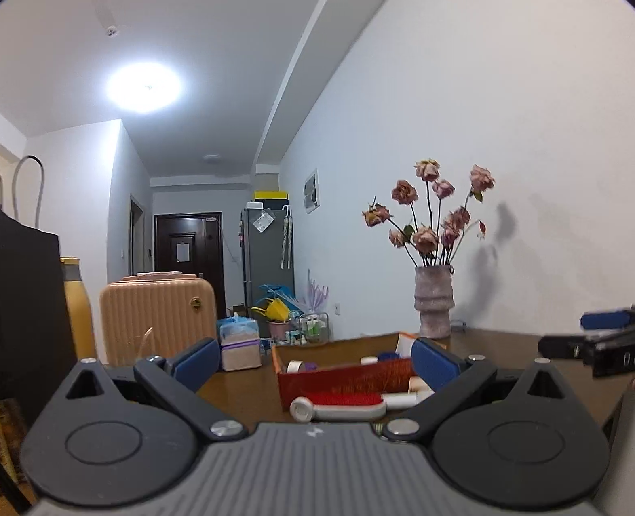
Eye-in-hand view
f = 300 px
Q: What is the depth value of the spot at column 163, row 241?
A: Approximately 4.59 m.
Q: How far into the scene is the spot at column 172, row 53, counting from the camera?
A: Approximately 1.77 m.
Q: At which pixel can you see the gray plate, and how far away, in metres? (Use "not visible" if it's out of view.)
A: not visible
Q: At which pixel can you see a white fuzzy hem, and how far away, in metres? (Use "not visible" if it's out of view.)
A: not visible
